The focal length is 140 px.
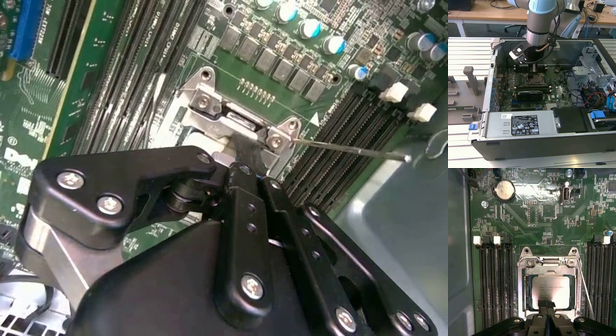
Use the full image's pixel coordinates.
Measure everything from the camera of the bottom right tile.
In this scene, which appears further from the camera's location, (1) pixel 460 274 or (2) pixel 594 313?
(2) pixel 594 313

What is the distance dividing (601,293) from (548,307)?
3.02 inches

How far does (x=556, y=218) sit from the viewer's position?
0.161 m

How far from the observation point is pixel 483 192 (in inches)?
6.24

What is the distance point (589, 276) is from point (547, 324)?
8.3 centimetres

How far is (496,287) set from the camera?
0.545ft

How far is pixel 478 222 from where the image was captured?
16.1 centimetres

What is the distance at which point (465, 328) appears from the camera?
0.520ft

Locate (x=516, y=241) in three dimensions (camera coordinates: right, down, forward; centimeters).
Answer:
(-1.8, -1.2, 16.3)

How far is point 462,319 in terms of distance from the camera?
150mm

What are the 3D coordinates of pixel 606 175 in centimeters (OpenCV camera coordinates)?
(8.6, -8.9, 15.6)

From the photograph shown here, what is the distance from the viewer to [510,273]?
6.48 inches

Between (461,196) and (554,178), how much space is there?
0.104 metres

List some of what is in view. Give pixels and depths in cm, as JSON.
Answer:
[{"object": "cpu", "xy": [551, 288], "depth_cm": 16.0}, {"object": "thin lever", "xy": [585, 288], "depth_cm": 16.5}, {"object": "green motherboard", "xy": [542, 217], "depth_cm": 16.1}, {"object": "metal socket", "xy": [548, 262], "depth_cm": 15.9}]

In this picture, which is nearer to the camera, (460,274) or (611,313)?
(460,274)

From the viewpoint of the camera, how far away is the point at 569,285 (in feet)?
0.528

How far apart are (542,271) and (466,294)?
0.292ft
